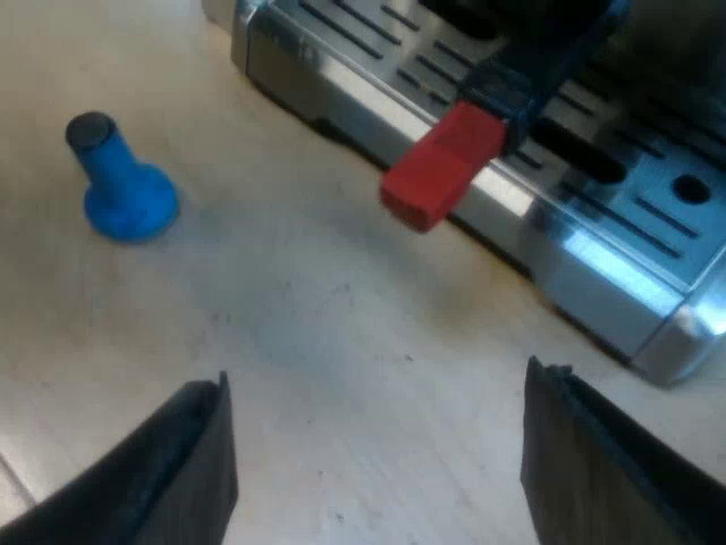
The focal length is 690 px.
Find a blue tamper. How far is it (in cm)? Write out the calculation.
Position in the image: (123, 182)
Edge pixels: (66, 136), (161, 233)
Size in pixels = √((161 - 66)² + (233 - 136)²) = 136 px
Real size ≈ 7.3 cm
Depth = focal length × real size / size in pixels = 690 × 7.3 / 136 = 37.0 cm
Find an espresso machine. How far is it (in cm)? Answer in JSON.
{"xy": [613, 261], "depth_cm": 32.6}
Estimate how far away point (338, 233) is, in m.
0.398
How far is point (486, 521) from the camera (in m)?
0.320
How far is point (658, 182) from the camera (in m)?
0.348
